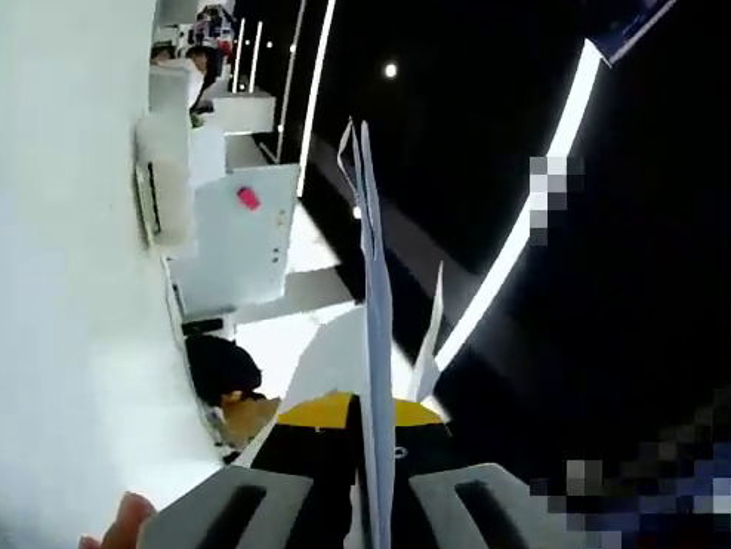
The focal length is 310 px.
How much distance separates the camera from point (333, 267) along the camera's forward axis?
15.034 ft

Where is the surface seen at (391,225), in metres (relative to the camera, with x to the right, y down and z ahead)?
(0.284, -0.527, 3.364)

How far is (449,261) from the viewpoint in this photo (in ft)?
9.253

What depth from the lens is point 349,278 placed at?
4.255 m

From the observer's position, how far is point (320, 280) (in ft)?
13.911

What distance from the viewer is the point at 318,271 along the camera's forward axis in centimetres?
433.8

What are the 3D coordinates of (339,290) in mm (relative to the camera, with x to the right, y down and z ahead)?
(-346, 220, 4200)

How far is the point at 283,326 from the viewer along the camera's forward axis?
3.555 metres

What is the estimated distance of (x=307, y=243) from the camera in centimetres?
473.9

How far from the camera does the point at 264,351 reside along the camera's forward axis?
3257 mm

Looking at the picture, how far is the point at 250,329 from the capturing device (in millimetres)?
3405
